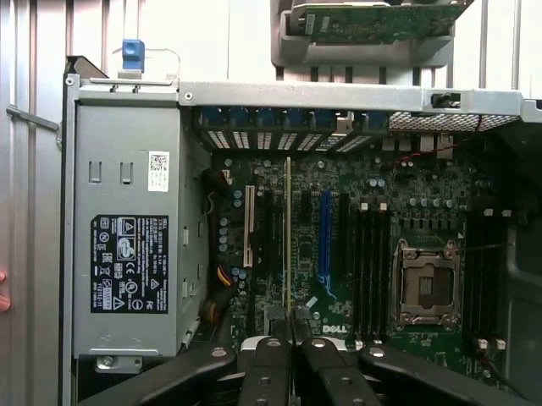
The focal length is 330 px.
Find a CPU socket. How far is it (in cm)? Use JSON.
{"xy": [426, 293], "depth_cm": 36.5}
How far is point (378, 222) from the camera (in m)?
0.36
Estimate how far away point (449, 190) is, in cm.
36.8
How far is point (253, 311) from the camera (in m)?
0.36
